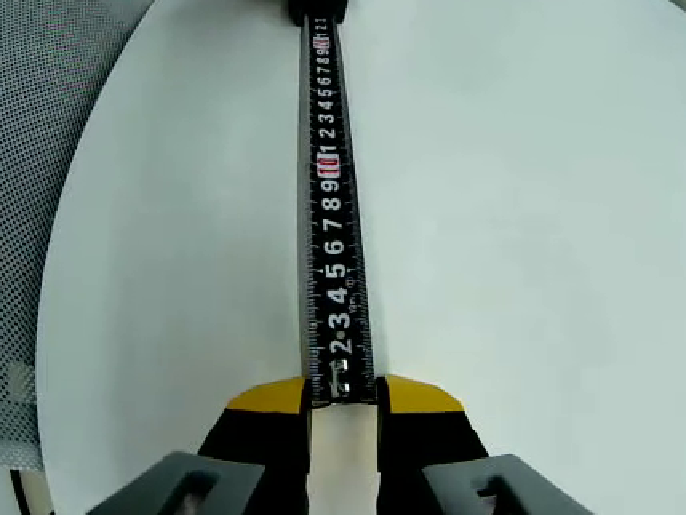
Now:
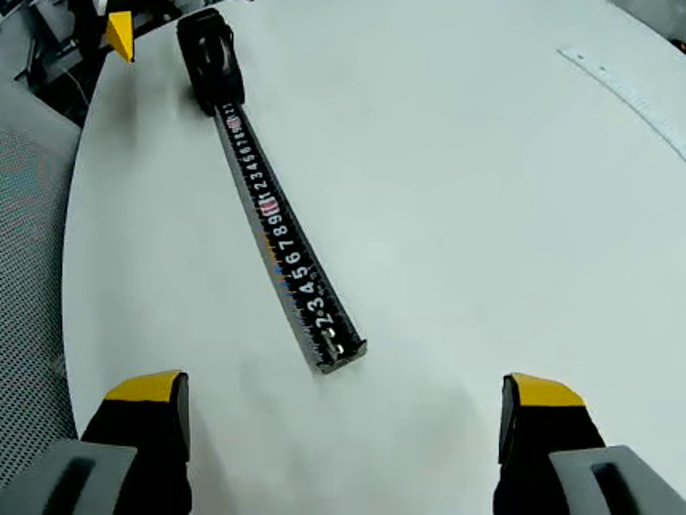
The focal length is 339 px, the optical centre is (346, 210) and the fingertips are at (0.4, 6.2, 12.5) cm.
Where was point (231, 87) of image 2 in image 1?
[331, 0]
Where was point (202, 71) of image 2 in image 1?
out of view
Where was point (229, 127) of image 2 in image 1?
[314, 45]
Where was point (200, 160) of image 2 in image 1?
[271, 69]
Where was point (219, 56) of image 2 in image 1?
out of view
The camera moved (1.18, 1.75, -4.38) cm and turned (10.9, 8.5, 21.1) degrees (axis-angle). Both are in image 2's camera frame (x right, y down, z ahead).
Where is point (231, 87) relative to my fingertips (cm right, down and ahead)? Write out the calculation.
Match in image 1: (331, 0)
Lens distortion: too large to triangulate
Depth by eye ≈ 27.1 cm
Right of the camera ≈ -10.1 cm
Down from the camera ≈ -10.9 cm
Offset = (right, down, depth) - fingertips = (-10.1, -10.9, 27.1) - (0.4, 6.2, 12.5) = (-10.5, -17.1, 14.6) cm
Between the fingers? no
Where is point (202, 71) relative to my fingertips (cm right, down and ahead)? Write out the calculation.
Match in image 1: out of view, so can't triangulate
Depth by eye ≈ 25.9 cm
Right of the camera ≈ -12.6 cm
Down from the camera ≈ -12.2 cm
Offset = (right, down, depth) - fingertips = (-12.6, -12.2, 25.9) - (0.4, 6.2, 12.5) = (-13.0, -18.4, 13.4) cm
Between the fingers? no
